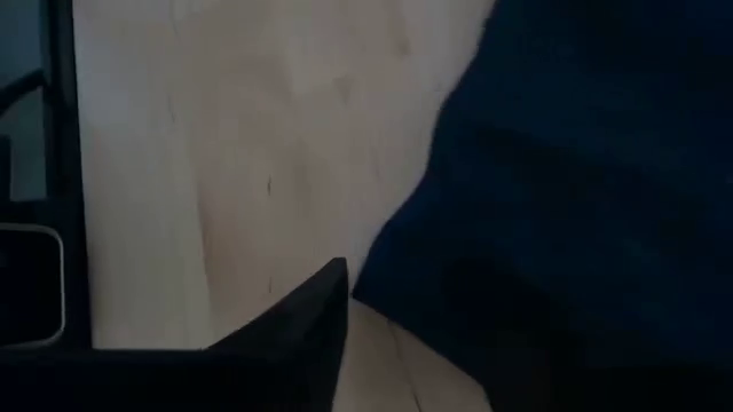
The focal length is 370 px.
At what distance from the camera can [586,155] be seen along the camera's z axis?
3.81 inches

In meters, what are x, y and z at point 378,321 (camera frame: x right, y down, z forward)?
(0.003, 0.034, 0.110)

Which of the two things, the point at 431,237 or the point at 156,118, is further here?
the point at 156,118

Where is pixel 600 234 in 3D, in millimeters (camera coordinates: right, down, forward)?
(60, 7, 94)

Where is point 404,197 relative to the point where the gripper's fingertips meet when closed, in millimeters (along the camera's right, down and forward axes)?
(1, -22, 3)

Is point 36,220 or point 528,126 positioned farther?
point 36,220

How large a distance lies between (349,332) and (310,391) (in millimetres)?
47

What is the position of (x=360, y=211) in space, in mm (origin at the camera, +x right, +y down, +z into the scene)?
(-2, 1, 115)

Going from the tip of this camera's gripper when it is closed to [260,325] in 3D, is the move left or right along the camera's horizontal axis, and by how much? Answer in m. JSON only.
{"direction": "left", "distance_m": 0.030}

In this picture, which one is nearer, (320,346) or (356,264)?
(320,346)

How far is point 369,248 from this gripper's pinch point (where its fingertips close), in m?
0.012

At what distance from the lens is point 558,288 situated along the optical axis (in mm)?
96

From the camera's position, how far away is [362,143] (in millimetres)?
117

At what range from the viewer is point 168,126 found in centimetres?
15.2

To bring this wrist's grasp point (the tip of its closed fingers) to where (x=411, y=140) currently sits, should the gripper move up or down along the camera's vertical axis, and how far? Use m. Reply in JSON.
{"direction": "up", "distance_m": 0.039}

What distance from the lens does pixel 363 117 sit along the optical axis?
4.62 inches

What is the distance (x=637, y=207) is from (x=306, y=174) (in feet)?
0.305

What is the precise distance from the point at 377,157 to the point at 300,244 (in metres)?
0.037

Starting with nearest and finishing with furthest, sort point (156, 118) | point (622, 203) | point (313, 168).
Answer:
point (622, 203), point (313, 168), point (156, 118)

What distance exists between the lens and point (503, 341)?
0.257 feet

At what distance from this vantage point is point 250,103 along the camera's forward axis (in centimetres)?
13.9

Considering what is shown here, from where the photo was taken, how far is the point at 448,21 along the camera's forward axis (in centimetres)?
11.3

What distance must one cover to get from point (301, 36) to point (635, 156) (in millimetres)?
107

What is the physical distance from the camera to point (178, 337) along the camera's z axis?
0.137 meters

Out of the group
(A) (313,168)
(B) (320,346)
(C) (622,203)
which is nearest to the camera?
(B) (320,346)

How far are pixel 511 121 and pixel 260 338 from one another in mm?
85
